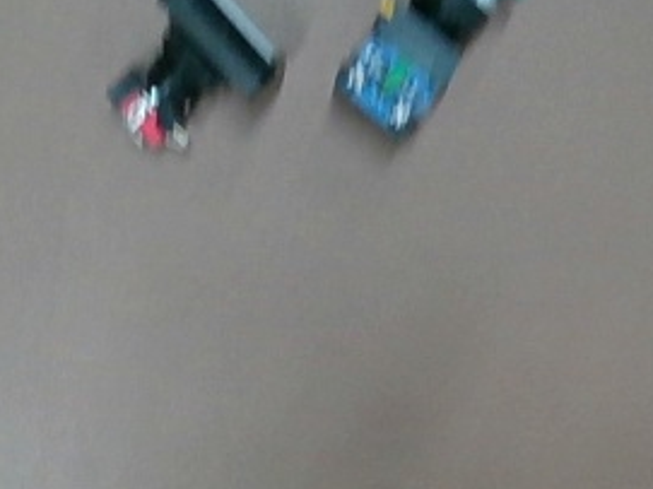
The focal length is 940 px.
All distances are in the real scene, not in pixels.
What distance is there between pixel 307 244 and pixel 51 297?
10.7 cm

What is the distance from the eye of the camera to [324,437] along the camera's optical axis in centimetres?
40.2

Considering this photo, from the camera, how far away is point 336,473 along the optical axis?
40.5 cm

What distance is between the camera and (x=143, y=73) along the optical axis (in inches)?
14.28

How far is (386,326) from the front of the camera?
0.395 metres

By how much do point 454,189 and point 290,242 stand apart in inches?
2.81

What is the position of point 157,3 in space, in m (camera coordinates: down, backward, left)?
(-0.094, -0.369, 0.066)

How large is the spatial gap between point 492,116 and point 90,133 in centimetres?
16.3

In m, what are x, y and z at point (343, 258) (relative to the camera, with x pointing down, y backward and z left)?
(0.006, -0.389, -0.007)

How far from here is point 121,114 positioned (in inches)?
14.49

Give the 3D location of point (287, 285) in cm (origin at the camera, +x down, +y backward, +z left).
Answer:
(1.7, -39.0, 1.6)

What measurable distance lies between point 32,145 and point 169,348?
99mm

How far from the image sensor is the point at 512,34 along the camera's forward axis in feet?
1.237

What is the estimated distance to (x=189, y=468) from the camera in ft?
1.316

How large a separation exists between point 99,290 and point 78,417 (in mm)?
56

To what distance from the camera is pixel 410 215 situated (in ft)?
1.271

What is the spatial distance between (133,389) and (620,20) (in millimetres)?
253

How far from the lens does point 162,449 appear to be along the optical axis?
399 mm
